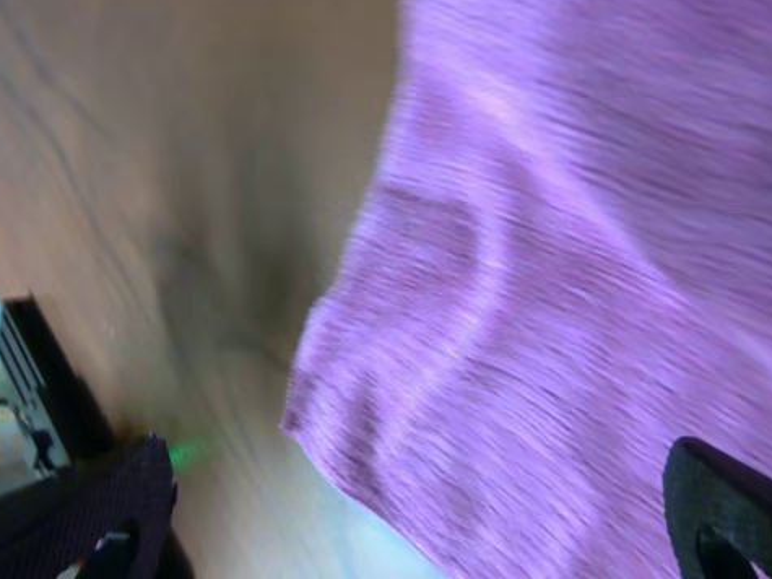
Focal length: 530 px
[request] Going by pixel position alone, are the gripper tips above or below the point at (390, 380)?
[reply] below
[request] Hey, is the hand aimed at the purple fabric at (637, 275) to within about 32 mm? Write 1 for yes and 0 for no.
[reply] 0
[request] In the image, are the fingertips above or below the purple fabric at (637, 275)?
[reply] below
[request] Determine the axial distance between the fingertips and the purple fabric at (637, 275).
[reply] 7.8 cm
